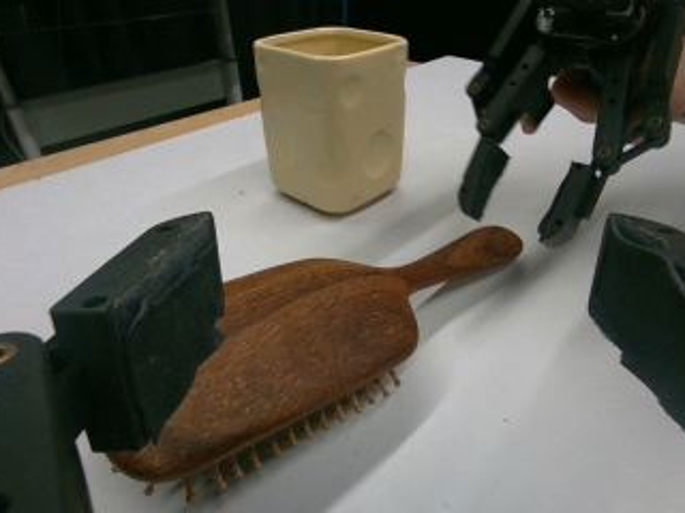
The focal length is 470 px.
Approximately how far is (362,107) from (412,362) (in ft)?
0.531

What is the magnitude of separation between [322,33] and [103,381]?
32.8 centimetres

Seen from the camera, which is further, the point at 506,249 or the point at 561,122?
the point at 561,122

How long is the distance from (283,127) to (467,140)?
8.33 inches

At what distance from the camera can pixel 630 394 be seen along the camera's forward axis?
204 mm

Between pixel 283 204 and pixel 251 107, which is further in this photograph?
pixel 251 107

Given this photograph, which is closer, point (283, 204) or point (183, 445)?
point (183, 445)

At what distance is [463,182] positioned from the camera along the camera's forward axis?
24.3 cm

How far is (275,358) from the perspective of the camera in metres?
0.175

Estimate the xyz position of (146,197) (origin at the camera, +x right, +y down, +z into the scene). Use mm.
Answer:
(-150, -45, 368)

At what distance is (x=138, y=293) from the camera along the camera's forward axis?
2.87 inches

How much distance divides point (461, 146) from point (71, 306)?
0.417m

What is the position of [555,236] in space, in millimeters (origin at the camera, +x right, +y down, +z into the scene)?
(99, -10, 209)

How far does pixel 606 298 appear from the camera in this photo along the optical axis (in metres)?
0.091

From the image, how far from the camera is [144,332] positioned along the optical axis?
7.3 centimetres

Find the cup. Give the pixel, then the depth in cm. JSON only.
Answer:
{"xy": [335, 114], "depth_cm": 28.5}

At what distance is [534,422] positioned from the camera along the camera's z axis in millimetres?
196

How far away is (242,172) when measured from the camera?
1.321ft
